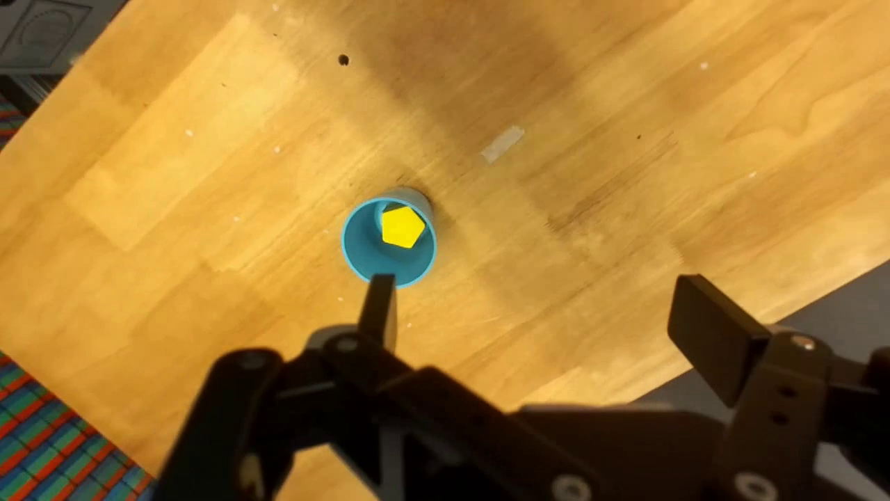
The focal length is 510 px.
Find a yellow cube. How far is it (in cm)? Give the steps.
Pixel: (402, 227)
Edges: (381, 227), (425, 227)
Apparent span = 425 - 381 = 44 px
Real span ~ 4.0 cm
Depth = focal length * real span / apparent span = 510 * 4.0 / 44 = 46.4 cm
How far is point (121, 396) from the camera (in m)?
0.58
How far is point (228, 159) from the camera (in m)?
0.48
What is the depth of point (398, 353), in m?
0.54
